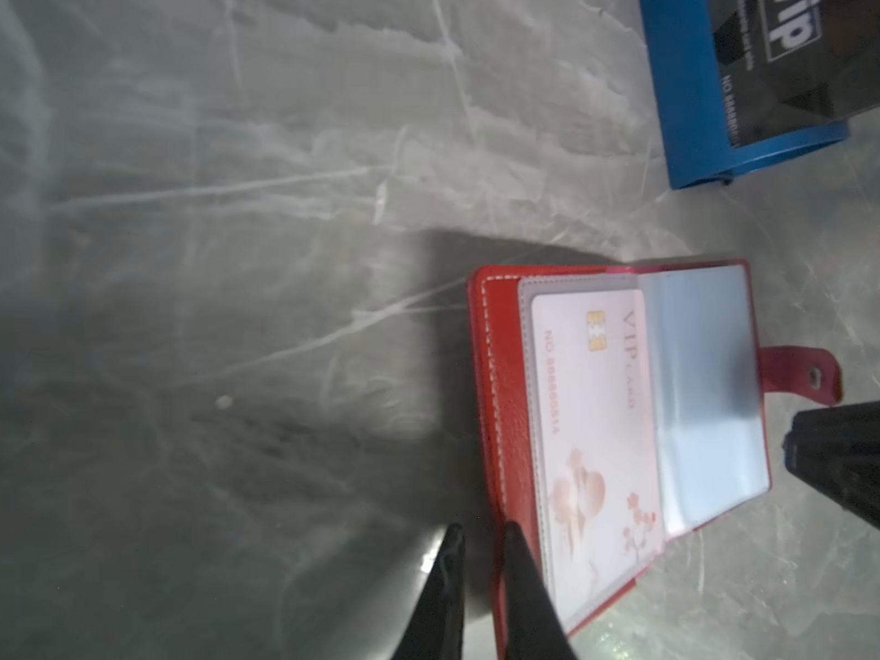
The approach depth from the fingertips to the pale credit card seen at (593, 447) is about 2.5cm.
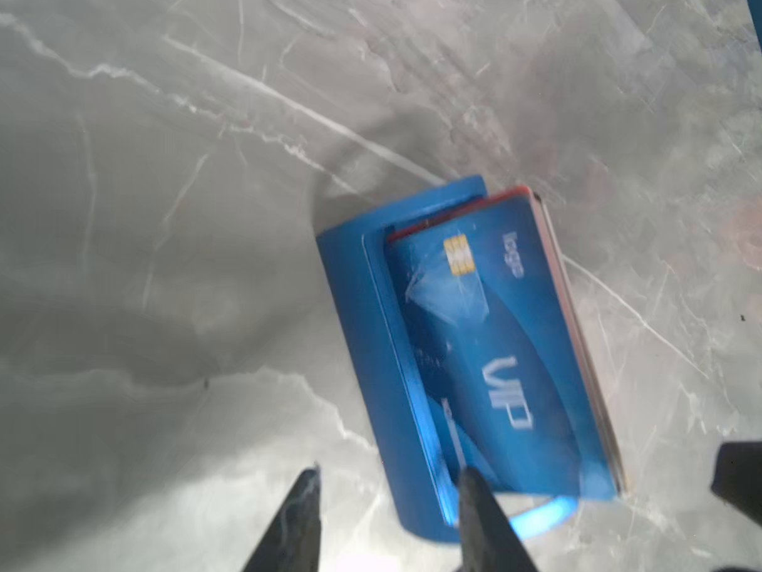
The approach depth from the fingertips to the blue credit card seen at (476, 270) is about 4.9cm.
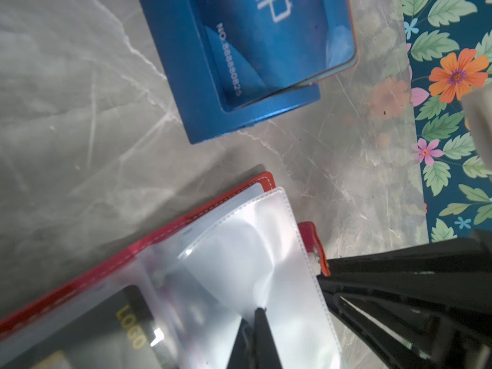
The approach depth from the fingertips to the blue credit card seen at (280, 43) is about 3.7cm.
